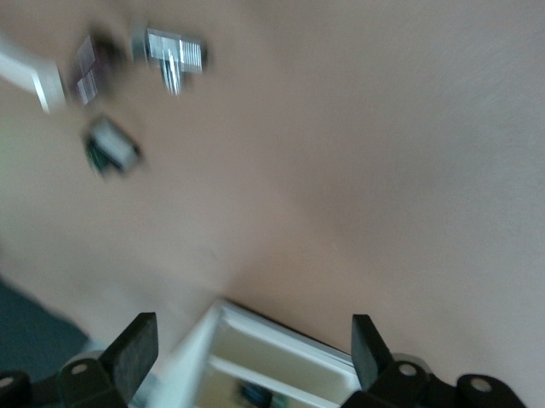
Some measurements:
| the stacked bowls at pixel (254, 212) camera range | not in view |
| the spot at (285, 218) camera range | 14.8 in |
| Euclidean distance the spot at (136, 260) to the spot at (186, 331) | 8.3 in |
